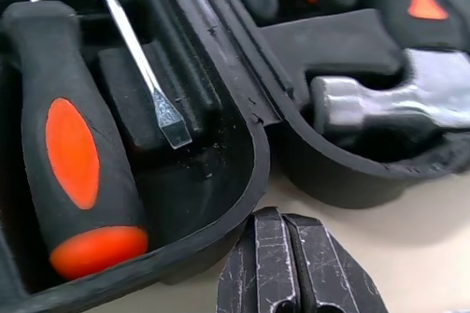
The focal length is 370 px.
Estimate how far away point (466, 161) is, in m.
0.110
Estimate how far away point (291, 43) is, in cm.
12.3
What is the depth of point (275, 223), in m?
0.081
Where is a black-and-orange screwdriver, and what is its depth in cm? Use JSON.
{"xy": [82, 184], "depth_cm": 8.5}
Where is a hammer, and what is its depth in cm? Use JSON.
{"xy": [445, 91], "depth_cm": 12.1}
